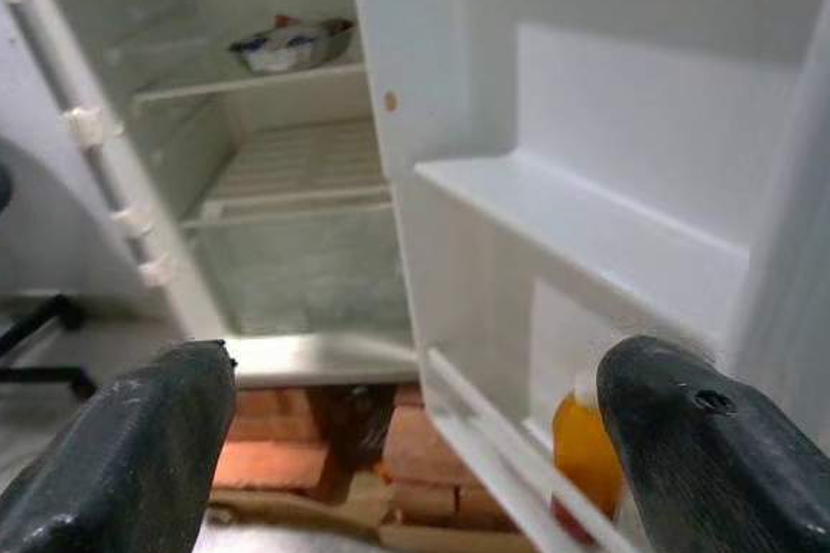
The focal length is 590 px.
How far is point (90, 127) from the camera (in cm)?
66.8
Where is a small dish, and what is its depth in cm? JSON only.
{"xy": [290, 42], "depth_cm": 67.1}
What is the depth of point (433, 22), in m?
0.445
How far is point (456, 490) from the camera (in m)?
0.836
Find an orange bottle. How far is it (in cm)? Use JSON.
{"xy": [589, 455], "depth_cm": 47.3}
